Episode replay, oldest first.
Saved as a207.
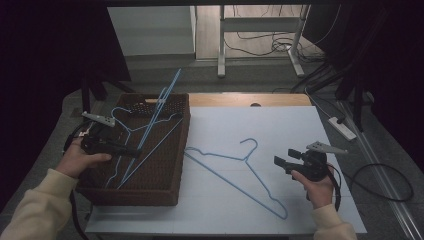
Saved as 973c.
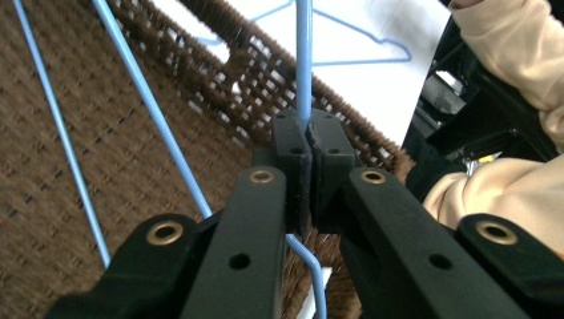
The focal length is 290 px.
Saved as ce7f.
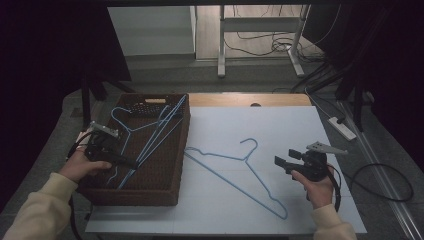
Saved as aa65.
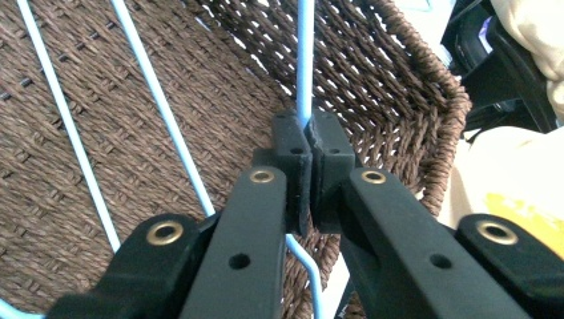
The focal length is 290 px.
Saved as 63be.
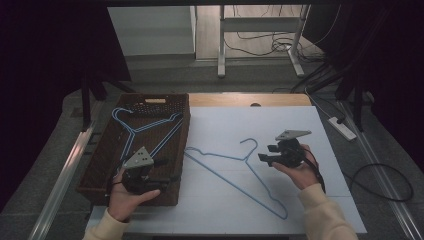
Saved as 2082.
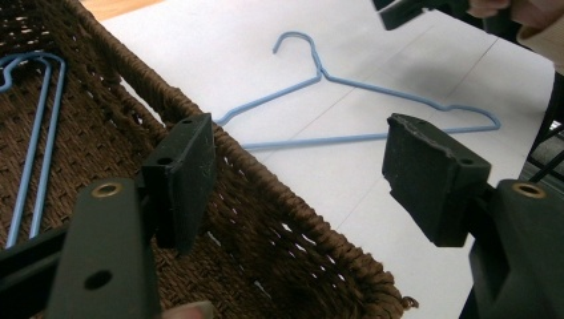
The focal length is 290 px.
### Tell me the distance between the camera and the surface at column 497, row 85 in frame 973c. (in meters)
Maybe 0.486 m.

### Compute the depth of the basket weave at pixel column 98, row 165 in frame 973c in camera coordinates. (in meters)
The depth is 0.224 m.

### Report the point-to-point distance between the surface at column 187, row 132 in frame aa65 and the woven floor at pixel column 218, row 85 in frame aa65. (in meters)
roughly 0.046 m

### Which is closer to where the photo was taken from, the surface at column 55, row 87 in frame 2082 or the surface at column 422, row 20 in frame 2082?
The surface at column 55, row 87 in frame 2082 is in front.

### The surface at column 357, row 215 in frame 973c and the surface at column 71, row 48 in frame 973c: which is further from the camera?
the surface at column 71, row 48 in frame 973c

